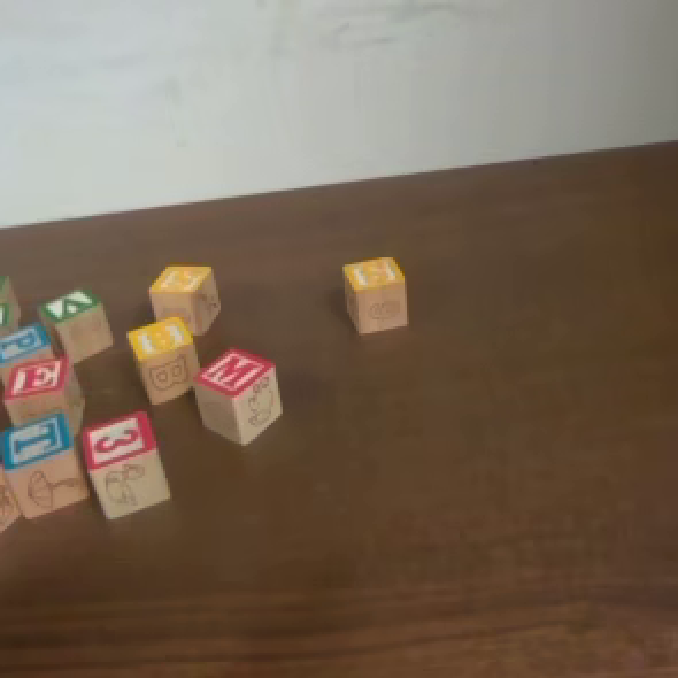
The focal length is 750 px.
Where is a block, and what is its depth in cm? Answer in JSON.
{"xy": [120, 453], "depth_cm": 32.6}
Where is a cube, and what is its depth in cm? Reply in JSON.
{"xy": [44, 472], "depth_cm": 32.9}
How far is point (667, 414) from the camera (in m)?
0.347
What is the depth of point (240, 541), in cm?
31.4
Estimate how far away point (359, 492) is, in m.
0.329
